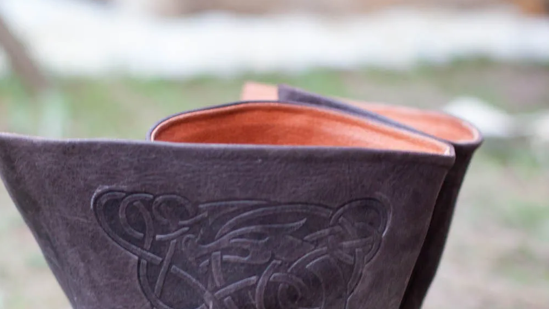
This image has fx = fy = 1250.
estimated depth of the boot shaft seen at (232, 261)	70.7 centimeters
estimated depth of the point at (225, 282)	71.0 centimeters
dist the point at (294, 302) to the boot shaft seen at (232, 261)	4.3 centimeters
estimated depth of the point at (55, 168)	69.6 centimeters
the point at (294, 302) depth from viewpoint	71.8 centimeters
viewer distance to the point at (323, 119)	78.2 centimeters
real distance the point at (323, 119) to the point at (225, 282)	13.9 centimeters
